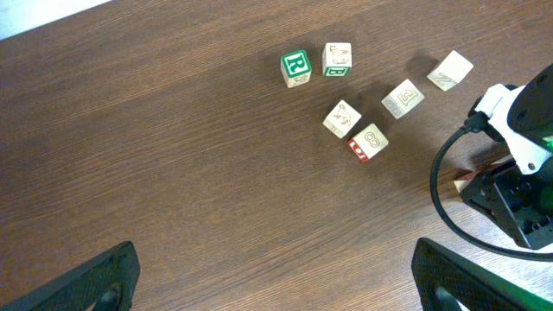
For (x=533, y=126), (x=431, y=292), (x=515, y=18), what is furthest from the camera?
(x=515, y=18)

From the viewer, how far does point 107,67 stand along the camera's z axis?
37.0cm

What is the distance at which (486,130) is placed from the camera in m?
0.26

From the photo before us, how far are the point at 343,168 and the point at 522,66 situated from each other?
0.889ft

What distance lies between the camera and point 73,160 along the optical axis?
0.35 metres

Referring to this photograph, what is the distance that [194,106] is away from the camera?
36.1cm

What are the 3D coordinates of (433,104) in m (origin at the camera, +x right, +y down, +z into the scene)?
(0.199, -0.065, 0.356)

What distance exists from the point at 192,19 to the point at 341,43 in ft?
0.67

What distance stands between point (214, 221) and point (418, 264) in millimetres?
281

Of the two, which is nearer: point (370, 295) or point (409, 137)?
point (370, 295)

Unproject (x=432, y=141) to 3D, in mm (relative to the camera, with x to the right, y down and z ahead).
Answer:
(194, -19, 350)

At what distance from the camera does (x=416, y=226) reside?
33.6 centimetres

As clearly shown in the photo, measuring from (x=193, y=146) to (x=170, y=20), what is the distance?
0.18 m

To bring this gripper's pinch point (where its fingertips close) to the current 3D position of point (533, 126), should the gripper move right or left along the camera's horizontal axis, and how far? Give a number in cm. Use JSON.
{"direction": "right", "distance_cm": 15.1}

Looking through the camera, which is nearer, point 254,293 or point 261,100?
point 254,293

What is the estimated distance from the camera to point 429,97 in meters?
0.36

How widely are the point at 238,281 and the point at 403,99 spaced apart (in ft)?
0.94

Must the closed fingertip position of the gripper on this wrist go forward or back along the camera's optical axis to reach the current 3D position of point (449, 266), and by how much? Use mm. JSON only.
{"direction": "back", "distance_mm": 19}

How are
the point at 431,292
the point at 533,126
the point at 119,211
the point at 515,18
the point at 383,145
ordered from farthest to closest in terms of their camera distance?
the point at 515,18 > the point at 119,211 > the point at 383,145 > the point at 533,126 > the point at 431,292

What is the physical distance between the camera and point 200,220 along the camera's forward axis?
0.34m

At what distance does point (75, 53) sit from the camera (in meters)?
0.37

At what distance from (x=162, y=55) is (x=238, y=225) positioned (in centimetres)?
24.4

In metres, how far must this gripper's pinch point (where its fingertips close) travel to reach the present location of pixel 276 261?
0.26

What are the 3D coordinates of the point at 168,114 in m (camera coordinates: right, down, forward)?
(-0.139, -0.053, 0.360)

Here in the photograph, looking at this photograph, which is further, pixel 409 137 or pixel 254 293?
pixel 409 137

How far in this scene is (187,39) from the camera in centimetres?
37.4

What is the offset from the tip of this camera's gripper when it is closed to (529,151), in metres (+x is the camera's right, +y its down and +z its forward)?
(0.197, -0.037, 0.120)
